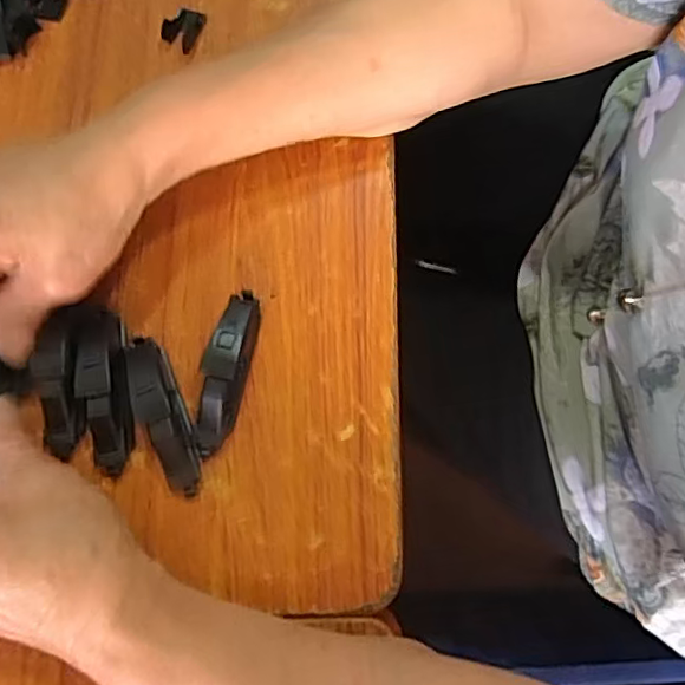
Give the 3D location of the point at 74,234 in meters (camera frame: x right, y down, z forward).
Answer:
(-0.120, -0.051, 0.305)

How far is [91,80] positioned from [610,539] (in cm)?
40.1

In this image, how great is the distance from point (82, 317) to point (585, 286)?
0.295 metres

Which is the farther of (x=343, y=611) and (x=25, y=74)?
(x=25, y=74)

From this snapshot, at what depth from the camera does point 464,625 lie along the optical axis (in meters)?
0.768

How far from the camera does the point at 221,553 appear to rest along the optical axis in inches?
13.54

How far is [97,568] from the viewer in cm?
29.8

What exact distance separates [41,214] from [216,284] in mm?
96

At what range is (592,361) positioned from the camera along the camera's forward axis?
15.57 inches

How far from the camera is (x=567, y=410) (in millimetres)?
395

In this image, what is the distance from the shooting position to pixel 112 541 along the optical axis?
0.307m

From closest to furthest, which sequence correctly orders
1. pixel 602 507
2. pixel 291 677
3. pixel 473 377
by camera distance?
1. pixel 291 677
2. pixel 602 507
3. pixel 473 377

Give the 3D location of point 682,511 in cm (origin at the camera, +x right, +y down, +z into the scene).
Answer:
(14.4, 6.9, 28.5)

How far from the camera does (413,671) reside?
302 mm

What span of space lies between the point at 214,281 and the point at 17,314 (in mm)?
94

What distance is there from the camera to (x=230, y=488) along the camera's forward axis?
0.347 meters

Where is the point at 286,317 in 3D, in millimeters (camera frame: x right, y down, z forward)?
(-29, -16, 358)

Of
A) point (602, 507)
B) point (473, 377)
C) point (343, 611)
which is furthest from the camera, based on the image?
point (473, 377)

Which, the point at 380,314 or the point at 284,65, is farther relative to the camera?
the point at 380,314

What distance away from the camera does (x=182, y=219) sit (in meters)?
0.370

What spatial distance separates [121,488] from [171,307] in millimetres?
92

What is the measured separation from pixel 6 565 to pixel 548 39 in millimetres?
337
